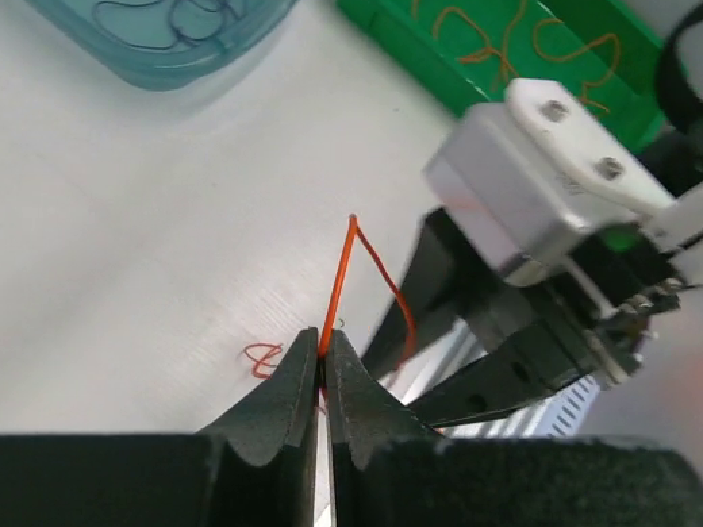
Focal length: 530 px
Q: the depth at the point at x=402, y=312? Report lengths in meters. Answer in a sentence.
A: The range from the camera to the point at x=402, y=312 is 0.213 m.
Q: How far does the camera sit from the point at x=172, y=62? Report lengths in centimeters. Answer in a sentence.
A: The camera sees the point at x=172, y=62 at a depth of 40.1 cm.
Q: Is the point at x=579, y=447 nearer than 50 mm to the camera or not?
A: Yes
